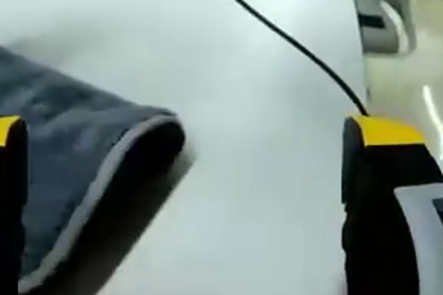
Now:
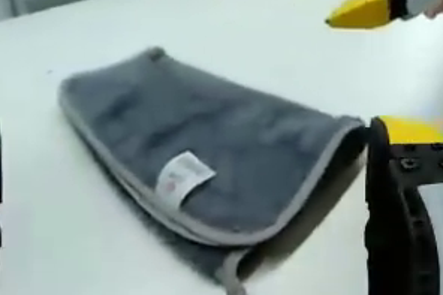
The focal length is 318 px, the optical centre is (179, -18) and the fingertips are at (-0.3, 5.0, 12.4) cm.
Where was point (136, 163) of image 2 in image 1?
out of view
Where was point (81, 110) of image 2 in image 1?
out of view
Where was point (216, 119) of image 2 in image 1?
out of view
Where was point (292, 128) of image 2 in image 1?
[73, 121]
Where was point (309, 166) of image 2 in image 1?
[86, 180]
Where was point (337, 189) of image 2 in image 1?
[147, 206]
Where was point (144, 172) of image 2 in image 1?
out of view
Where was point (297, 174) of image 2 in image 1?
[71, 191]
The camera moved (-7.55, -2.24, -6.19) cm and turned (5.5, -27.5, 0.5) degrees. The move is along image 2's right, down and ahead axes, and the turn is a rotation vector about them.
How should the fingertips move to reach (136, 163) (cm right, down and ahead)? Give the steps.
Match in image 1: out of view, so can't triangulate
Depth by eye: about 23.4 cm
Right of the camera: about -3.6 cm
Down from the camera: about 15.2 cm
From the fingertips = (right, down, depth) - fingertips = (-3.6, 15.2, 23.4) - (-0.3, 5.0, 12.4) = (-3.3, 10.2, 11.0) cm
Is that point where the fingertips would close? no
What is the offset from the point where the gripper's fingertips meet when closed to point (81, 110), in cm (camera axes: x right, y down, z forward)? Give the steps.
Match in image 1: out of view, so can't triangulate
Depth by eye: about 33.0 cm
Right of the camera: about -11.2 cm
Down from the camera: about 14.5 cm
From the fingertips = (right, down, depth) - fingertips = (-11.2, 14.5, 33.0) - (-0.3, 5.0, 12.4) = (-10.9, 9.5, 20.6) cm
Is that point where the fingertips would close? no
